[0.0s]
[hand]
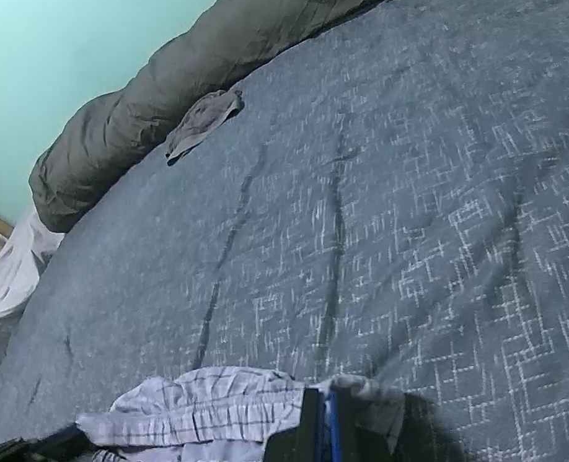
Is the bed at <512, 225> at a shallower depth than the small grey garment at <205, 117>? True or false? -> True
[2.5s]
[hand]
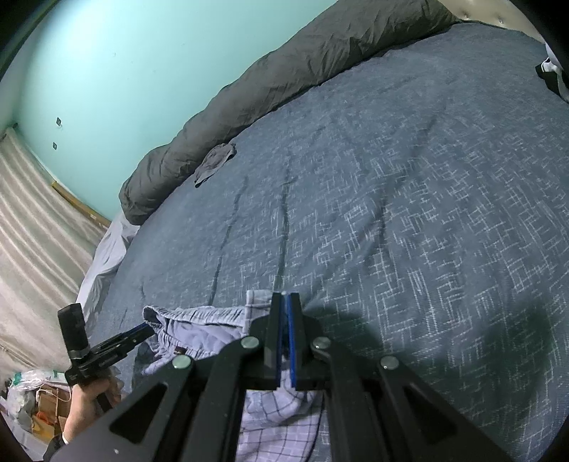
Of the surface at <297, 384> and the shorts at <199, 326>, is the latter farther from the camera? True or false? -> True
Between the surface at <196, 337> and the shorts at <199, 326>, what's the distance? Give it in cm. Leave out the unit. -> 1.4
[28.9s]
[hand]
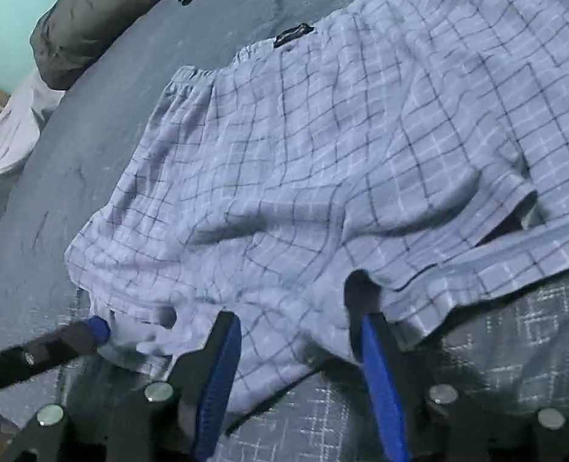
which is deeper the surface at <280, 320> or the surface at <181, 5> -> surface at <181, 5>
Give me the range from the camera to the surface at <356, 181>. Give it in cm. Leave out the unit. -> 16.0
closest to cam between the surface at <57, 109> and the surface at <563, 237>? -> surface at <563, 237>
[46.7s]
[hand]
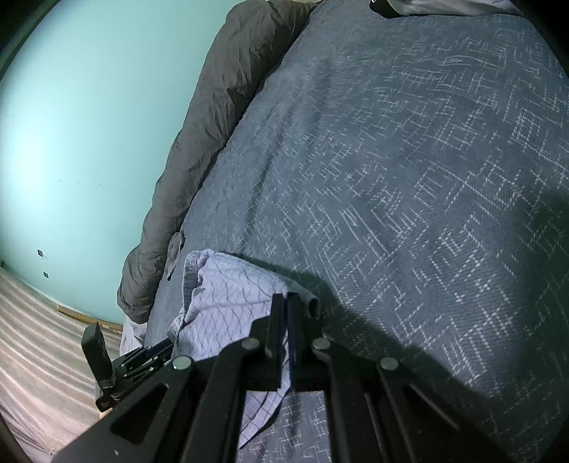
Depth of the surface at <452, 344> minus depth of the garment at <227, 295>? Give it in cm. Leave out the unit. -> -15.3
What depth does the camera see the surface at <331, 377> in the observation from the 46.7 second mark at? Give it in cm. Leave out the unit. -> 6.2
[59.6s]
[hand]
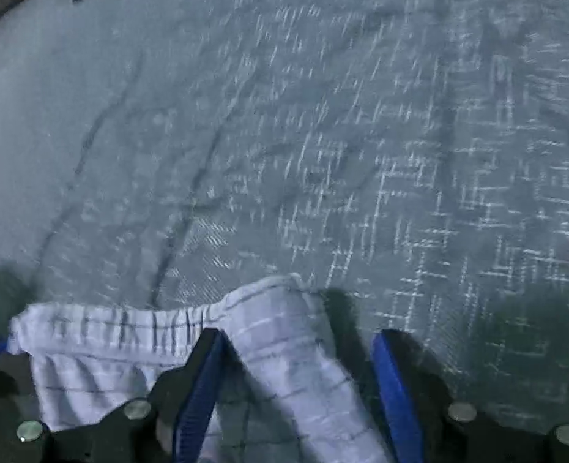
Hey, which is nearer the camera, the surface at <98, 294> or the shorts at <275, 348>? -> shorts at <275, 348>
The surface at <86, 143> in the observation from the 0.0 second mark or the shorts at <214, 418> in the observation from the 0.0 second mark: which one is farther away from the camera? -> surface at <86, 143> in the observation from the 0.0 second mark
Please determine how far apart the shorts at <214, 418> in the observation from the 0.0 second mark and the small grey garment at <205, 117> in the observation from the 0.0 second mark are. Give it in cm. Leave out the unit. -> 60.5
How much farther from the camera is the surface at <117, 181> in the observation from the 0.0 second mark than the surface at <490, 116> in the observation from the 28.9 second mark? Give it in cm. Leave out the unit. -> 81.1
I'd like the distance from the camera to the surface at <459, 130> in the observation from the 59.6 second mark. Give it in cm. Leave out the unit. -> 15.4
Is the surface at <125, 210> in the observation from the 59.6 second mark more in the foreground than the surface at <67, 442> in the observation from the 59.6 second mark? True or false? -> False
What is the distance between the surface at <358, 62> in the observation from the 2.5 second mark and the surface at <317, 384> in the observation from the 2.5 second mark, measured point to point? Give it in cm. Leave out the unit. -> 75.9
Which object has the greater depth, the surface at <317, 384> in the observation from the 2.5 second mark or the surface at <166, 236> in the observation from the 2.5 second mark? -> surface at <166, 236> in the observation from the 2.5 second mark
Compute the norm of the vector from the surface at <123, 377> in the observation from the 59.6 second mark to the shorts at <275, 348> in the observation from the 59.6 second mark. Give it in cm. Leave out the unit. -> 7.9
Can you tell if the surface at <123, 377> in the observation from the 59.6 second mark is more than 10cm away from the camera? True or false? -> True
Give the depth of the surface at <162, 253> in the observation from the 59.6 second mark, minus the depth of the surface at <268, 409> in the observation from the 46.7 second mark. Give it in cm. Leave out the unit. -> 6.2
